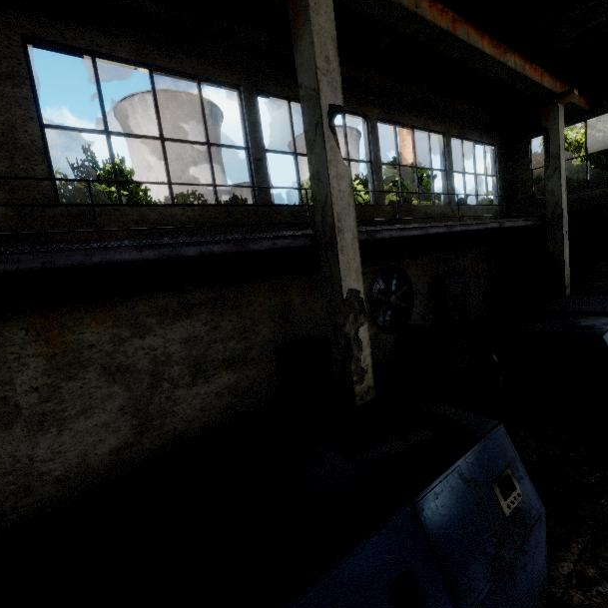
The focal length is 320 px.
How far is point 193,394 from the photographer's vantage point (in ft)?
21.7

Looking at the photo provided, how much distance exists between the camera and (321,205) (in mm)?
4947

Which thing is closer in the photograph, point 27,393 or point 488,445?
point 488,445

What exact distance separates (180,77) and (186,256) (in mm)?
4647

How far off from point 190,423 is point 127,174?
1307 centimetres

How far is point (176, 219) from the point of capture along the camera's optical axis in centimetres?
633

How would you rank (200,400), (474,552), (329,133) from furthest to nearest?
(200,400)
(329,133)
(474,552)

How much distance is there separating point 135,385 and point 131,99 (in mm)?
83711

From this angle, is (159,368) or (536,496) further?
(159,368)

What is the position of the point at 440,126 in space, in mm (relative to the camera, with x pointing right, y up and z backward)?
(4961, 6471, -11465)

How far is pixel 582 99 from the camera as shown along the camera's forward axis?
11.4 m

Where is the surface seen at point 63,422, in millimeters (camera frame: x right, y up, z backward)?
(-4027, -1978, -5405)

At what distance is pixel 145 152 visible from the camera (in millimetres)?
70365

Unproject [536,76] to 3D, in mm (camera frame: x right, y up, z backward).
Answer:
(6634, 6510, -8968)

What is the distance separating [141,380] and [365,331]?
14.0 feet

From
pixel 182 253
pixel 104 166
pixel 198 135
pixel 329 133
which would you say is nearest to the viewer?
pixel 182 253

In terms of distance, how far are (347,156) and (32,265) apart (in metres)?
7.97

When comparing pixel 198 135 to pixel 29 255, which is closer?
pixel 29 255

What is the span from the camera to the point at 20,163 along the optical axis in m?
4.98

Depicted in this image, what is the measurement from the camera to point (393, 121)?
10.0 m

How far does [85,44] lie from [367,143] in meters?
6.98

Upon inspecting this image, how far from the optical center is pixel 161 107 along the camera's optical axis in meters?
68.1

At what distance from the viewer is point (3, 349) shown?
4.95m
